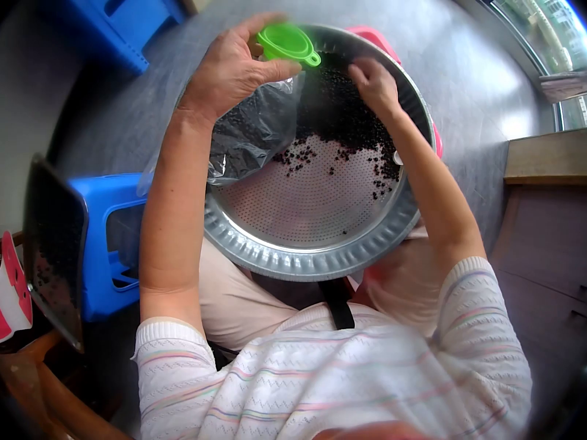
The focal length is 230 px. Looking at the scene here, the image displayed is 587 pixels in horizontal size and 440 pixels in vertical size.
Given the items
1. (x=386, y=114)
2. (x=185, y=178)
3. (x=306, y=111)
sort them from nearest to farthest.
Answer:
(x=185, y=178) < (x=386, y=114) < (x=306, y=111)

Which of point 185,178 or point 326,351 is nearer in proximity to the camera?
point 185,178

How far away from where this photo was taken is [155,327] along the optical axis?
165mm

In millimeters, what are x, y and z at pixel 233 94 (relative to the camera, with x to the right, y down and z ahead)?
(-51, -105, 164)

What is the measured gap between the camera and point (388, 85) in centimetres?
27.8

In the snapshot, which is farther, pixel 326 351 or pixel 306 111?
pixel 306 111

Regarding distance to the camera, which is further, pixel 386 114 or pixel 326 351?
pixel 386 114

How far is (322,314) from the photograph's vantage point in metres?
0.37

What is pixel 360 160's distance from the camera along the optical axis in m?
0.42

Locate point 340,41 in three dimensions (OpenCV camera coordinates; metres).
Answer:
(0.097, -0.364, 0.350)

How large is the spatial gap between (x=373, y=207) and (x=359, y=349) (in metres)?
0.29

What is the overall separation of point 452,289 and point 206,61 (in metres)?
0.32

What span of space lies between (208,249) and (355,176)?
0.30 metres

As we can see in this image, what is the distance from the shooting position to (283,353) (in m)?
0.22

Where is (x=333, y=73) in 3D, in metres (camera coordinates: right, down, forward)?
(0.081, -0.291, 0.378)

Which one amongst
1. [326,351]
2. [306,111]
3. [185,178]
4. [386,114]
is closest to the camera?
[185,178]

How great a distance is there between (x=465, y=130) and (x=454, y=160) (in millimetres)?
154

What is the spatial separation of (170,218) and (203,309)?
173 mm

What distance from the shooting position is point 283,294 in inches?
31.64

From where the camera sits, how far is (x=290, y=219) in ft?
1.41

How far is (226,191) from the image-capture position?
41.7 centimetres

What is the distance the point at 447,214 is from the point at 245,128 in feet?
0.98

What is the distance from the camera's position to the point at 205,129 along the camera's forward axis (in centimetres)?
17.8
